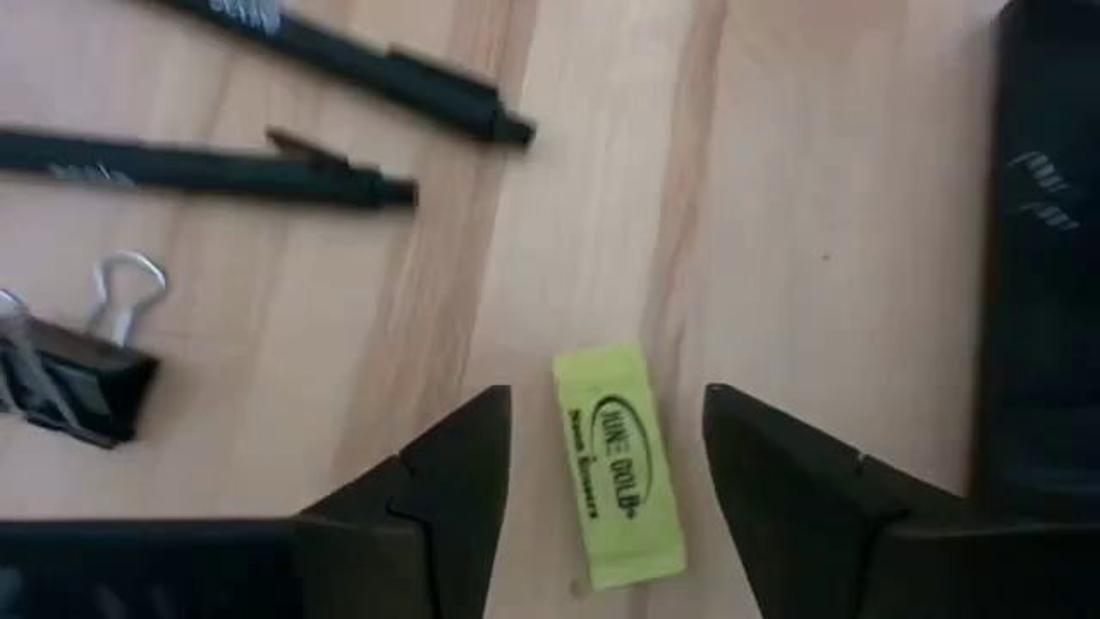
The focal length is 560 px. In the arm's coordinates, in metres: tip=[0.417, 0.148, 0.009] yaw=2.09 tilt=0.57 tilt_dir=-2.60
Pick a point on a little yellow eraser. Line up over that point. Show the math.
Little yellow eraser: at (614, 463)
Spot straight below the gripper: (601, 407)
Error right in the picture: about 0.002 m
Error up in the picture: about -0.012 m
Picture right, in the arm's axes = (cos(yaw), sin(yaw)) = (cos(2.09), sin(2.09)) = (-0.496, 0.868)
Picture up, in the arm's axes = (-sin(yaw), cos(yaw)) = (-0.868, -0.496)
Move = error right * picture right + error up * picture up = 0.002 * (-0.496, 0.868) + (-0.012) * (-0.868, -0.496) = (0.009, 0.008) m
Goal = tip + move = (0.417, 0.148) + (0.009, 0.008) = (0.426, 0.156) m
Distance to move = sqrt(0.009^2 + 0.008^2) = 0.012 m
Lined up to begin with (within 0.02 m)? 0.012 < 0.02, so yes
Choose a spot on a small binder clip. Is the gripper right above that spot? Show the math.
Small binder clip: at (71, 372)
Spot straight below the gripper: (601, 407)
Error right in the picture: about -0.105 m
Error up in the picture: about 0.005 m
Picture right, in the arm's axes = (cos(yaw), sin(yaw)) = (cos(2.09), sin(2.09)) = (-0.496, 0.868)
Picture up, in the arm's axes = (-sin(yaw), cos(yaw)) = (-0.868, -0.496)
Move = error right * picture right + error up * picture up = -0.105 * (-0.496, 0.868) + 0.005 * (-0.868, -0.496) = (0.048, -0.094) m
Goal = tip + move = (0.417, 0.148) + (0.048, -0.094) = (0.465, 0.054) m
Distance to move = sqrt(0.048^2 + (-0.094)^2) = 0.106 m
Lined up (within 0.02 m)? 0.106 >= 0.02, so no
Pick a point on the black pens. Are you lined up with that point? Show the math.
Black pens: at (205, 169)
Spot straight below the gripper: (601, 407)
Error right in the picture: about -0.088 m
Error up in the picture: about 0.051 m
Picture right, in the arm's axes = (cos(yaw), sin(yaw)) = (cos(2.09), sin(2.09)) = (-0.496, 0.868)
Picture up, in the arm's axes = (-sin(yaw), cos(yaw)) = (-0.868, -0.496)
Move = error right * picture right + error up * picture up = -0.088 * (-0.496, 0.868) + 0.051 * (-0.868, -0.496) = (-0.001, -0.102) m
Goal = tip + move = (0.417, 0.148) + (-0.001, -0.102) = (0.416, 0.046) m
Distance to move = sqrt((-0.001)^2 + (-0.102)^2) = 0.102 m
Lined up (within 0.02 m)? 0.102 >= 0.02, so no
